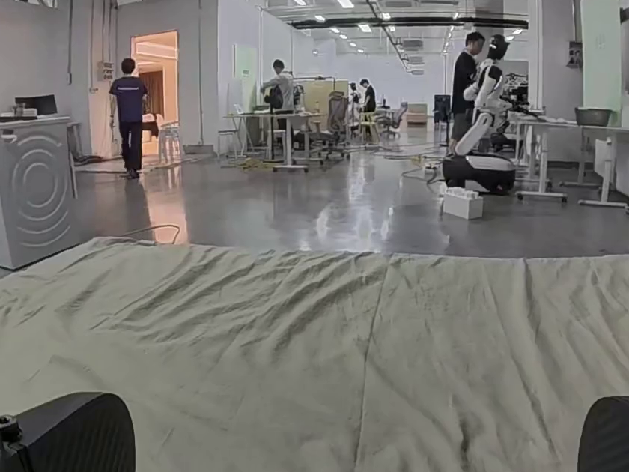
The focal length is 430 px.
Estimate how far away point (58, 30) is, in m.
5.995
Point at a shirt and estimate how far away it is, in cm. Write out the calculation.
Location: (466, 66)
Edge pixels: (459, 112), (468, 52)
Apparent span = sqrt((468 - 459)^2 + (112 - 52)^2) = 61 px
Physical span: about 64.4 cm
Depth = focal length * physical span / apparent span = 430 * 64.4 / 61 = 454.0 cm
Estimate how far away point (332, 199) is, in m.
4.019
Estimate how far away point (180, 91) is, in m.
6.906
